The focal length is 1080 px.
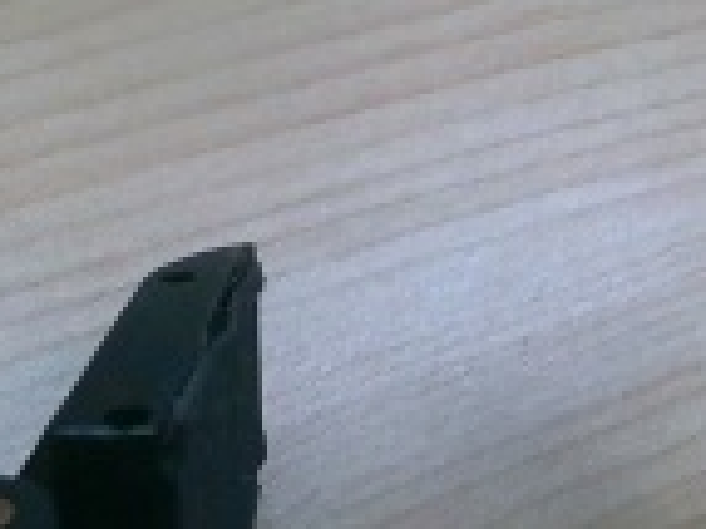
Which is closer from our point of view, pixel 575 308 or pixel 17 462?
pixel 17 462

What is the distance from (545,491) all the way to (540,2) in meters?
0.077

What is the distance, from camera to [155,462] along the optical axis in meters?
0.070

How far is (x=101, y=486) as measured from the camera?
0.230 feet

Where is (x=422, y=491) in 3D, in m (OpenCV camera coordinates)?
(0.007, 0.024, 0.115)

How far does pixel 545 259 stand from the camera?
0.438ft

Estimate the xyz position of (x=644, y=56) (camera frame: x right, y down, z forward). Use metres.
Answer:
(0.043, -0.030, 0.156)

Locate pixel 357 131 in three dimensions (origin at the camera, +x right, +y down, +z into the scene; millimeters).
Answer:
(1, -17, 140)

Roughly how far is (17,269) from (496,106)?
0.217 ft

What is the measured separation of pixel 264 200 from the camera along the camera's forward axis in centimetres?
13.2

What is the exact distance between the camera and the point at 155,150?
0.134 meters

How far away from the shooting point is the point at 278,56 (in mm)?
145

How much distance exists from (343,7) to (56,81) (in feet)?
0.135

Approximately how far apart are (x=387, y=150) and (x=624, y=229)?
32 mm

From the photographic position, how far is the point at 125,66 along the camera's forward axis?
140 millimetres

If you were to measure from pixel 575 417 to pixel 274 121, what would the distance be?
0.053 m

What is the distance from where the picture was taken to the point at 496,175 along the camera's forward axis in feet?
0.458

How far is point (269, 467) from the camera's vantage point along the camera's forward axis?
114 mm

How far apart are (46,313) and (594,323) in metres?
0.064

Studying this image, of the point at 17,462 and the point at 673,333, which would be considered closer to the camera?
the point at 17,462
